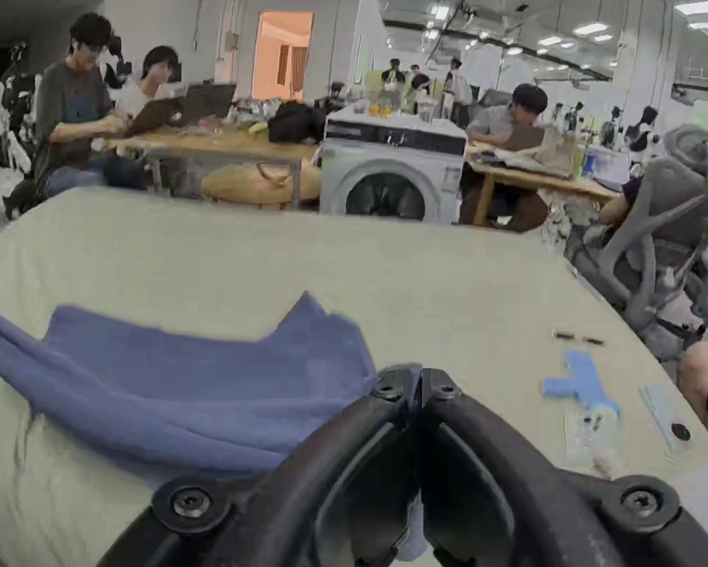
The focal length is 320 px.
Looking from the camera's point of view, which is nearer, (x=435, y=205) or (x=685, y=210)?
(x=685, y=210)

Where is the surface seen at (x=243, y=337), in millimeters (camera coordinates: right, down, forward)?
(-192, 95, 538)

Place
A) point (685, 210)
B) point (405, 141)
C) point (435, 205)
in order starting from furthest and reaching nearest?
point (435, 205)
point (405, 141)
point (685, 210)

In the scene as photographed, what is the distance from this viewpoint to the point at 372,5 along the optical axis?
16.334ft

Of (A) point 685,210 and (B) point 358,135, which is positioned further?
(B) point 358,135

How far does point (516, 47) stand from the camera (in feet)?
17.760

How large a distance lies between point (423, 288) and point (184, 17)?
21.486 feet

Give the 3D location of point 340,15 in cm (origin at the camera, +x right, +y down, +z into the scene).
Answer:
(-47.6, -479.5, 445.4)

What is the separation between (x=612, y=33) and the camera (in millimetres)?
3596

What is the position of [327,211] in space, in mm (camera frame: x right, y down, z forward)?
(-123, -312, 1392)

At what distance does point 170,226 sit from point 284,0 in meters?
6.141

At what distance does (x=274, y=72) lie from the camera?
5317 mm

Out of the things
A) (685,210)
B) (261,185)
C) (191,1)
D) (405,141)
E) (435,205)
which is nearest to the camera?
(685,210)

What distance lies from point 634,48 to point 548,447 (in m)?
6.932

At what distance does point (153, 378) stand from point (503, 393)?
54.9 centimetres

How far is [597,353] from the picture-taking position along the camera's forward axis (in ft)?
1.704

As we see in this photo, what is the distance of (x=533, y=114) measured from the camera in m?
1.567

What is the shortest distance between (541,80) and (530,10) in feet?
6.327

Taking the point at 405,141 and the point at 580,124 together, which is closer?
the point at 405,141

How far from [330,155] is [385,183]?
10.43 inches

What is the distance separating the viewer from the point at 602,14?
3474mm

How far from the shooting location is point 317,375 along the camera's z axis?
1.523 feet

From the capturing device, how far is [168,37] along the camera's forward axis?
3857 millimetres
